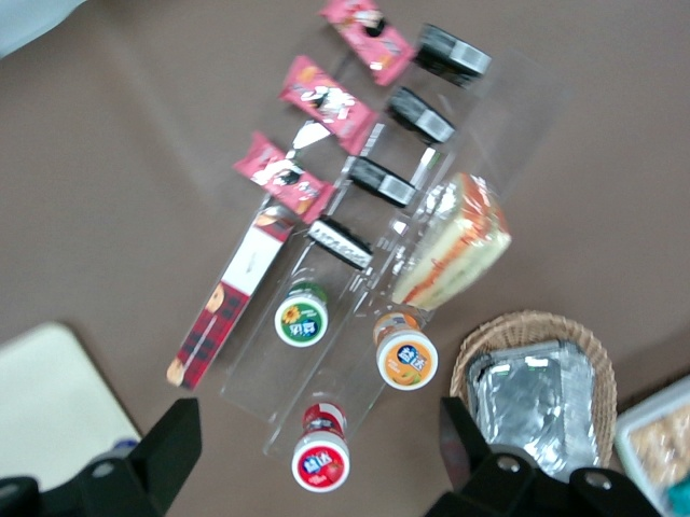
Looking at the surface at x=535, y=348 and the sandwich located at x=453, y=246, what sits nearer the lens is the sandwich located at x=453, y=246.
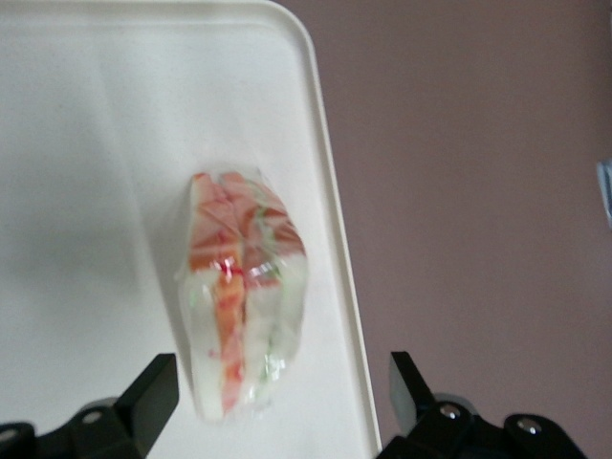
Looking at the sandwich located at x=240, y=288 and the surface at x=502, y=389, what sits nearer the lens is the sandwich located at x=240, y=288.
